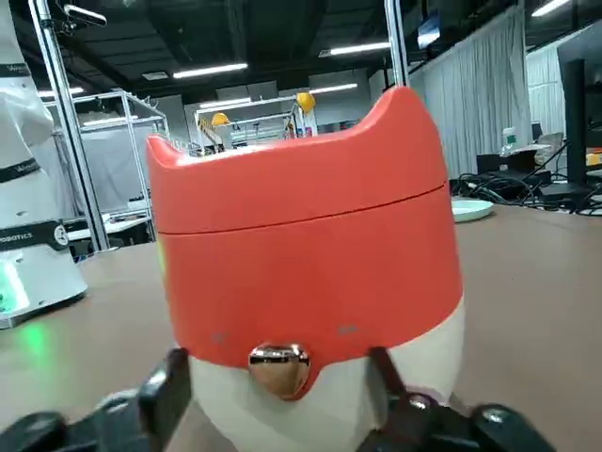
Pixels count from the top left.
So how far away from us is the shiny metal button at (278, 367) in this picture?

about 0.150m

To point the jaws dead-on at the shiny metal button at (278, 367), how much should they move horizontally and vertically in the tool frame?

0.001m to the left; 0.003m down

